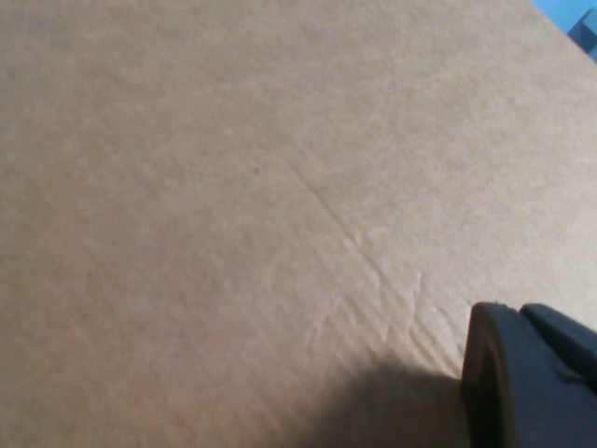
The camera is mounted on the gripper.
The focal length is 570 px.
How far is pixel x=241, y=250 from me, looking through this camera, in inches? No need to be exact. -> 4 in
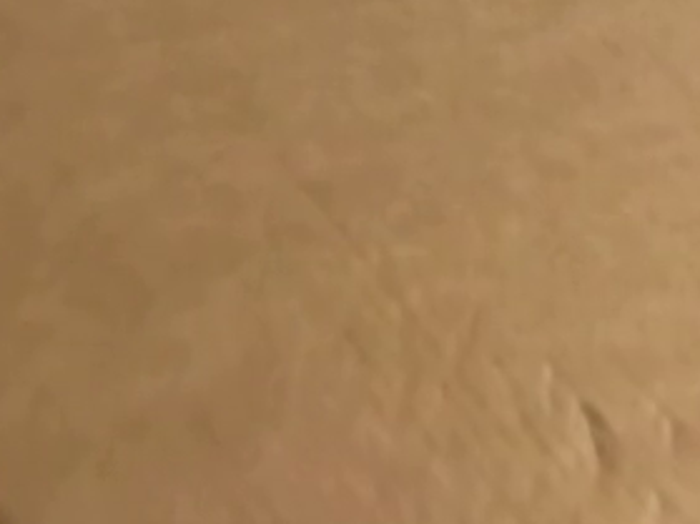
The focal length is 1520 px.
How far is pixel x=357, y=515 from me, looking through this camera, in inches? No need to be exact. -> 8 in
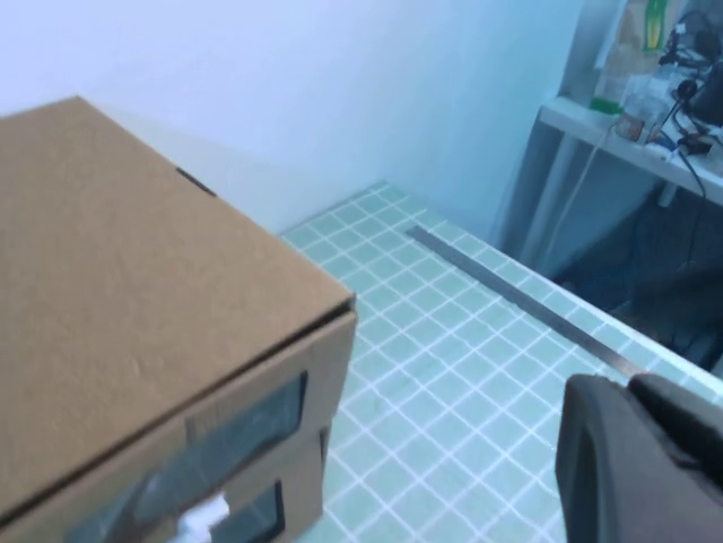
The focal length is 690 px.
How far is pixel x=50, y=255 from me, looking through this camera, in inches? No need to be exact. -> 18 in
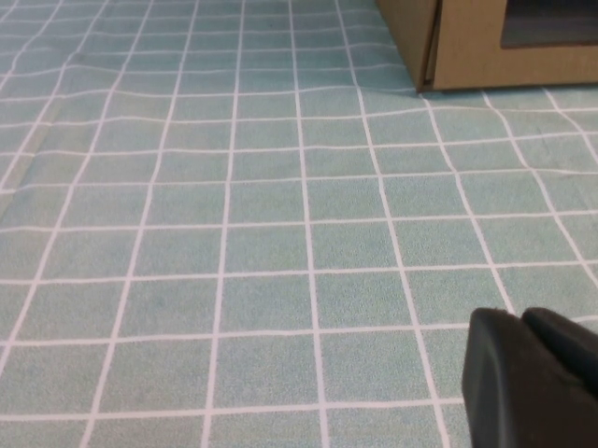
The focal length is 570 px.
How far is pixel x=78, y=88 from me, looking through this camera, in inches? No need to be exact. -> 18 in
